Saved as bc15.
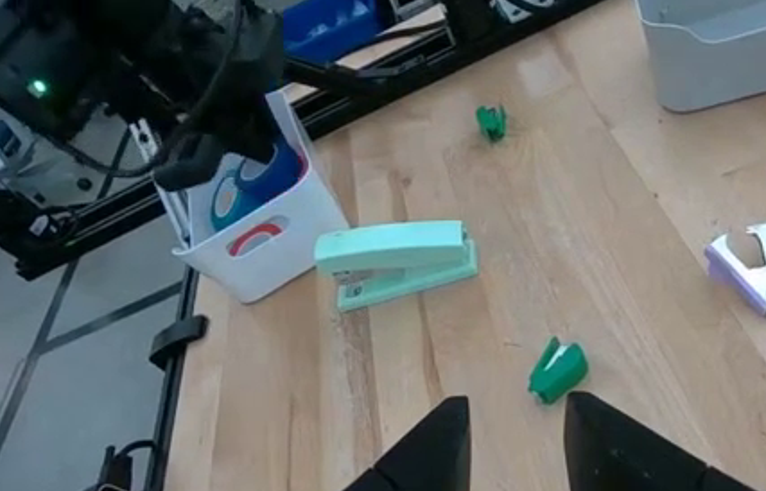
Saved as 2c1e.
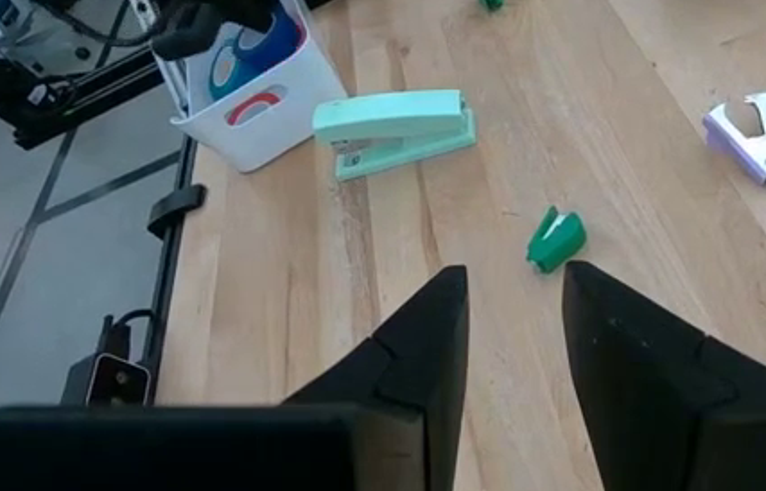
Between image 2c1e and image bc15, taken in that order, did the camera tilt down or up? up
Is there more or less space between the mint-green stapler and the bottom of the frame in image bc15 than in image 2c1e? less
